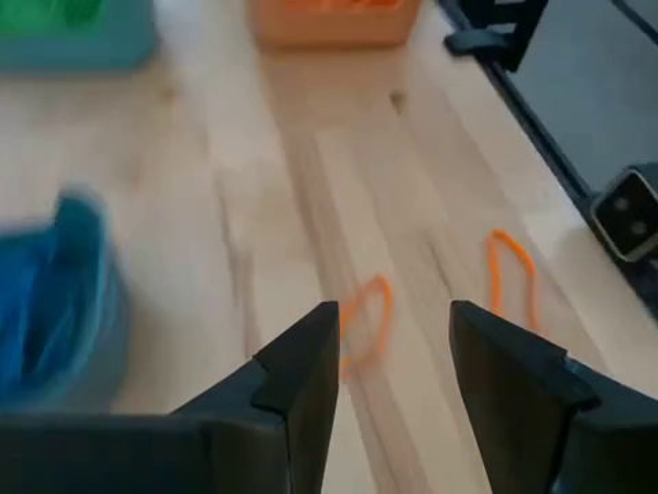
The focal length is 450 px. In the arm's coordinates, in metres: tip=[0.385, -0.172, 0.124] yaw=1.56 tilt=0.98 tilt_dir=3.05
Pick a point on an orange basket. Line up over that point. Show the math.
Orange basket: at (294, 22)
Spot straight below the gripper: (345, 445)
Offset right in the picture ≈ -0.048 m
Offset up in the picture ≈ 0.303 m
Picture right, in the arm's axes = (cos(yaw), sin(yaw)) = (cos(1.56), sin(1.56)) = (0.011, 1.000)
Picture up, in the arm's axes = (-sin(yaw), cos(yaw)) = (-1.000, 0.011)
Move = offset right × picture right + offset up × picture up = -0.048 × (0.011, 1.000) + 0.303 × (-1.000, 0.011) = (-0.304, -0.045) m
New position = tip + move = (0.385, -0.172) + (-0.304, -0.045) = (0.081, -0.217) m
Length of the move = √((-0.304)² + (-0.045)²) = 0.307 m
Lined up before moving (within 0.02 m)? 0.307 ≥ 0.02, so no
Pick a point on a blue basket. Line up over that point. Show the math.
Blue basket: at (108, 47)
Spot straight below the gripper: (345, 445)
Offset right in the picture ≈ -0.180 m
Offset up in the picture ≈ 0.261 m
Picture right, in the arm's axes = (cos(yaw), sin(yaw)) = (cos(1.56), sin(1.56)) = (0.011, 1.000)
Picture up, in the arm's axes = (-sin(yaw), cos(yaw)) = (-1.000, 0.011)
Move = offset right × picture right + offset up × picture up = -0.180 × (0.011, 1.000) + 0.261 × (-1.000, 0.011) = (-0.263, -0.177) m
New position = tip + move = (0.385, -0.172) + (-0.263, -0.177) = (0.122, -0.349) m
Length of the move = √((-0.263)² + (-0.177)²) = 0.317 m
Lined up before moving (within 0.02 m)? 0.317 ≥ 0.02, so no
